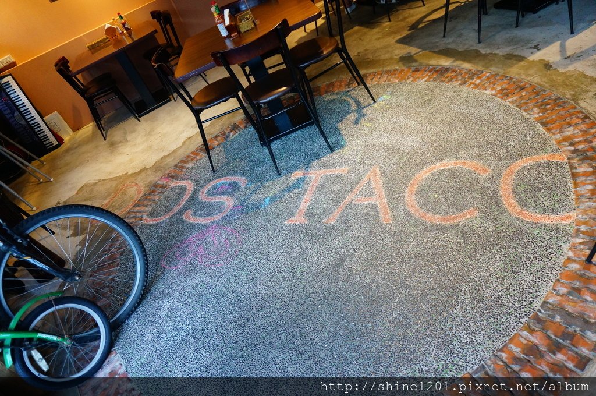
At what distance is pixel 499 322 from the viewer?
4.93ft

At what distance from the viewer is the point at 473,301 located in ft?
5.25

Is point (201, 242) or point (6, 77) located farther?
point (6, 77)

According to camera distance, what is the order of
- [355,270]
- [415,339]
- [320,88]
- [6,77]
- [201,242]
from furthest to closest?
1. [6,77]
2. [320,88]
3. [201,242]
4. [355,270]
5. [415,339]

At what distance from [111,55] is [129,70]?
1.50 ft

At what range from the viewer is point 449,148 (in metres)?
2.38

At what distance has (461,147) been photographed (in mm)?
2361

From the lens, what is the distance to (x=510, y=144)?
225 cm

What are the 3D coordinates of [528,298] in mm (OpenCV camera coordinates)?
(1036, 452, 1541)

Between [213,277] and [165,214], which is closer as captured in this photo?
[213,277]

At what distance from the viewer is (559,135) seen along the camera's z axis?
7.10 feet

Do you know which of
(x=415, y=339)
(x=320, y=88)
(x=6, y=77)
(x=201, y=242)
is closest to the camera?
(x=415, y=339)

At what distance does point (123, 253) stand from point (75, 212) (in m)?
0.70

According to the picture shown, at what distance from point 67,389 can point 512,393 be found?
2.28 meters

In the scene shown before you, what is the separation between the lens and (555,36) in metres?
2.95

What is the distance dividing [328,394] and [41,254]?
2.07 metres

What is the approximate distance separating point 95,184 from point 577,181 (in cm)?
434

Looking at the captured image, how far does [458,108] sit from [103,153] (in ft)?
13.9

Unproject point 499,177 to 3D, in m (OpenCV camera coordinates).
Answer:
(1.22, -0.13, 2.08)

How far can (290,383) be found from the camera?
1573 millimetres

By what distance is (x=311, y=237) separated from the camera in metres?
2.20

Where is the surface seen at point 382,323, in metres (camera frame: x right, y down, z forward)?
(0.41, 0.60, 1.65)

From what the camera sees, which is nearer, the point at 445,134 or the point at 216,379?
the point at 216,379
